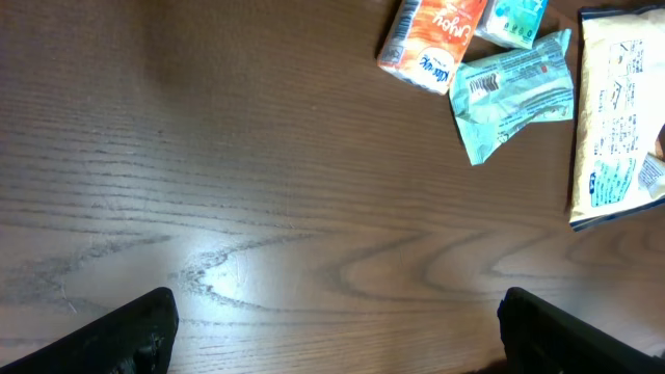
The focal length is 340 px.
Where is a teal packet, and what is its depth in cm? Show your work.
Pixel: (511, 89)
Endpoints: (456, 118), (571, 80)
Apparent span = √((571 - 456)² + (118 - 80)²) = 121 px
True span ≈ 10.0 cm
Depth = focal length · true span / apparent span = 340 · 10.0 / 121 = 28.1 cm
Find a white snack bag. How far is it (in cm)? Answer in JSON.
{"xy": [621, 103], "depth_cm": 34.5}
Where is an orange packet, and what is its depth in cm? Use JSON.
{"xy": [432, 29], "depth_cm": 21.9}
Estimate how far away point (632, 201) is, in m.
0.423
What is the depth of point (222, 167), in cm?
22.7
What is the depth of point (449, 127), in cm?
29.0
